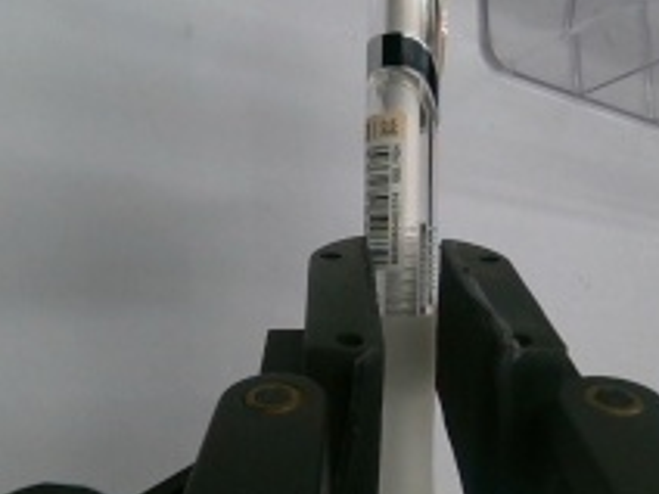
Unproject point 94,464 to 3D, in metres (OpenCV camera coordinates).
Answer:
(-0.046, 0.043, 0.131)

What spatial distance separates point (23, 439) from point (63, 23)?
0.278 feet

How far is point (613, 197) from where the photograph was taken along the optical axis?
23.4 cm

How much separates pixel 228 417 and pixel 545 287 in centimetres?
15.9

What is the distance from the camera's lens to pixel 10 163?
0.135 m

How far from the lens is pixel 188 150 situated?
0.155m

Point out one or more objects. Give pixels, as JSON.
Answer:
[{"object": "clear plastic pen", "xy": [402, 212]}]

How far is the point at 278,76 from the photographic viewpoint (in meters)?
0.171

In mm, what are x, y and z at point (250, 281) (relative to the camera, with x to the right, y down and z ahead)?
(-18, 8, 156)

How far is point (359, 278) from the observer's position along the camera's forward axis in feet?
0.311

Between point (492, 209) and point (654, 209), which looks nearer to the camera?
point (492, 209)

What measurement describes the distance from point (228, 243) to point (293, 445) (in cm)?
9.4

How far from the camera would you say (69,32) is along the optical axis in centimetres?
14.6

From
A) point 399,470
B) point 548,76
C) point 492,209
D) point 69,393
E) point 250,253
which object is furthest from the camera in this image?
point 548,76

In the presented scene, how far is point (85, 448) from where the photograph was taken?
0.131 metres

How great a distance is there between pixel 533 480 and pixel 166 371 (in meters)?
0.086

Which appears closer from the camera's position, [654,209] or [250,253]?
[250,253]

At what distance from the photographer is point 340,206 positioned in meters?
0.173
